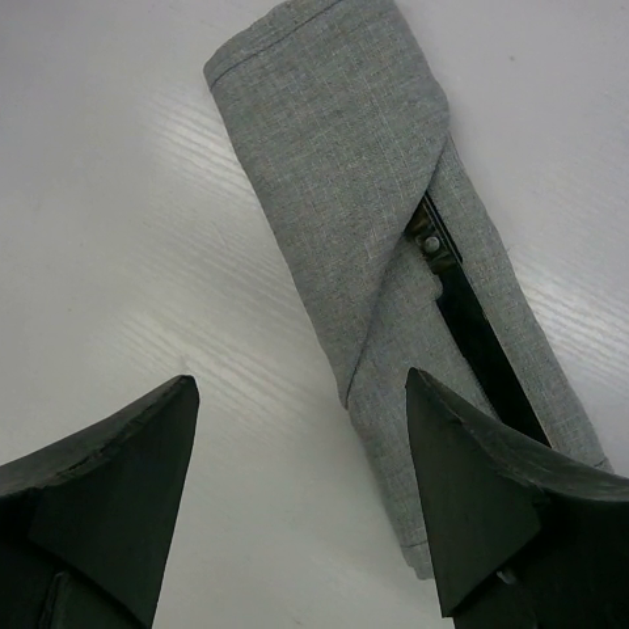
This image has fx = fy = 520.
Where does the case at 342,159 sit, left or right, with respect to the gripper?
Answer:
right
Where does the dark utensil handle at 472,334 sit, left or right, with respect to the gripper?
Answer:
right
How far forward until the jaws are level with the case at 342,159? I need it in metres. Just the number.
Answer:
0.110
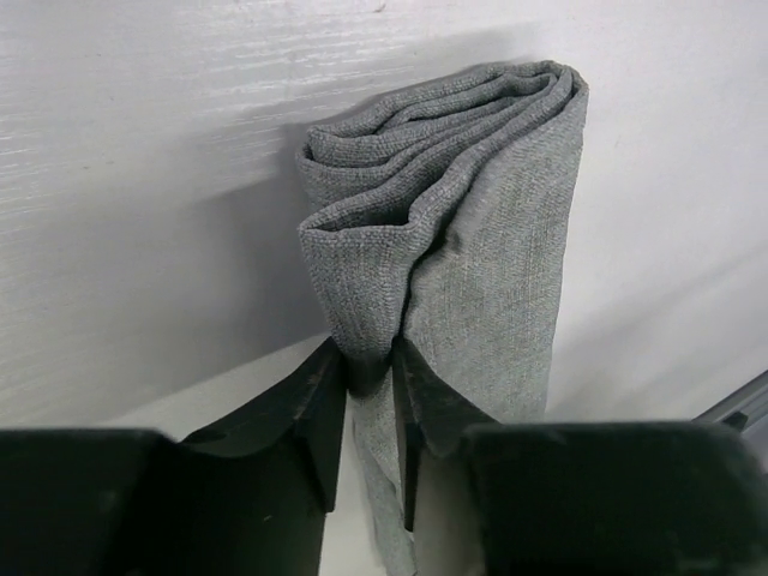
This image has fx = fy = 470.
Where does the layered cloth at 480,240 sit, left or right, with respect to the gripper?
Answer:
right
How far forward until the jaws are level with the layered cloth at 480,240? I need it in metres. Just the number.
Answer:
0.020
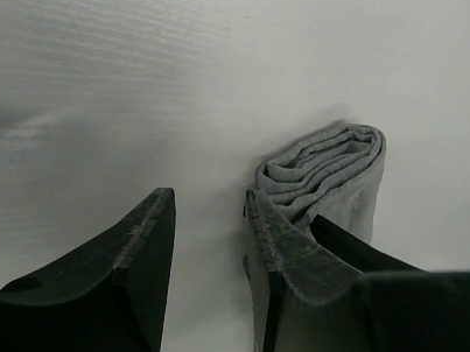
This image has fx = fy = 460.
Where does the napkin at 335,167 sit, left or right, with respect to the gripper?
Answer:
right
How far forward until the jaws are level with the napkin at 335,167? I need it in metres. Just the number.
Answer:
0.068
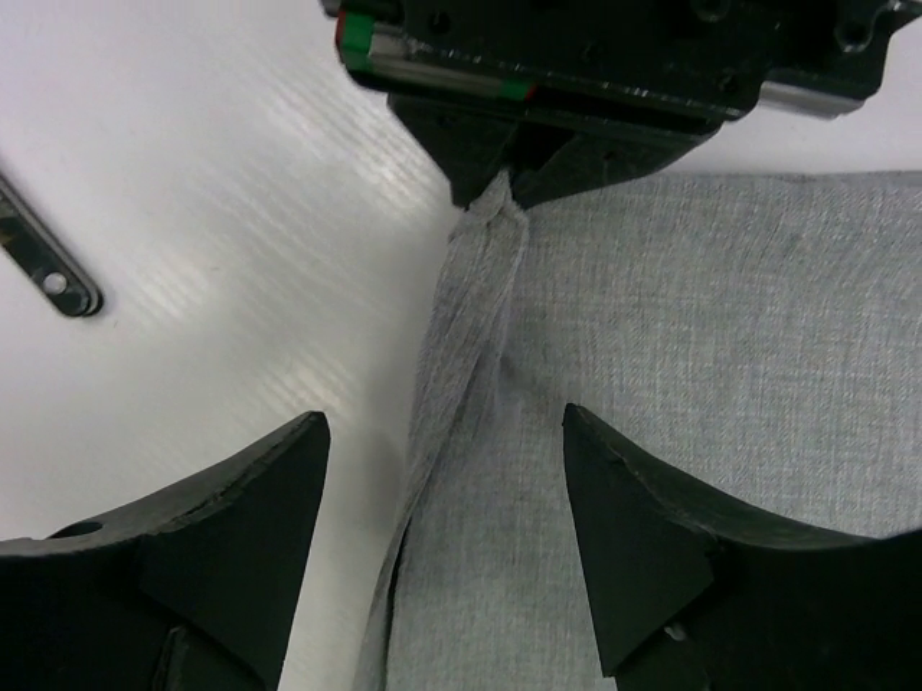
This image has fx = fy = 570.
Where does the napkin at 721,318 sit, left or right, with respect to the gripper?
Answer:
right
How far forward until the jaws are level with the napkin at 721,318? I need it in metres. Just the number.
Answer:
0.043
